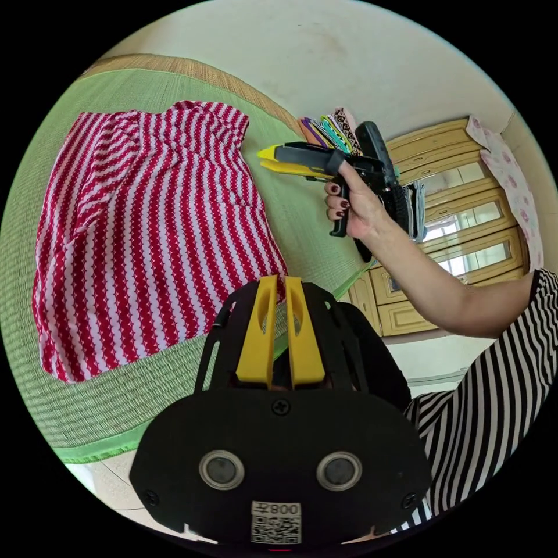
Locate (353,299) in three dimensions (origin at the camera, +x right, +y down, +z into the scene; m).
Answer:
(0.797, 0.157, 1.712)

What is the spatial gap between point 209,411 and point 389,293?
1.77m

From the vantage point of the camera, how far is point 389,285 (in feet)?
4.65

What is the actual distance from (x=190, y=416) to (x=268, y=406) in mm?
29

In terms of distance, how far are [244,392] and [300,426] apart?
23mm

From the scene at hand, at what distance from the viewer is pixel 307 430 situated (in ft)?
0.13

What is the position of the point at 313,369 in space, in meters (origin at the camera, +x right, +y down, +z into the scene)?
(0.014, 0.037, 0.066)

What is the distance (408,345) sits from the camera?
4.315 ft

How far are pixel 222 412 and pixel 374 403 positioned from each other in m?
0.06

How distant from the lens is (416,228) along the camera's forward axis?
972 millimetres

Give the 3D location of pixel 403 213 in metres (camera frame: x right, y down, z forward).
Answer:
(0.934, -0.544, 0.978)

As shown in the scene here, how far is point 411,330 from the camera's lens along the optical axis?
4.445ft

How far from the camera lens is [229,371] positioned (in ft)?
0.21

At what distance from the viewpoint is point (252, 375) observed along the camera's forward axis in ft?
0.21

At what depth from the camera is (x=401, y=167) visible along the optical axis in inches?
42.69

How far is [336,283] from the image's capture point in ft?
1.49

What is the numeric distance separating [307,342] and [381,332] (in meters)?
1.91
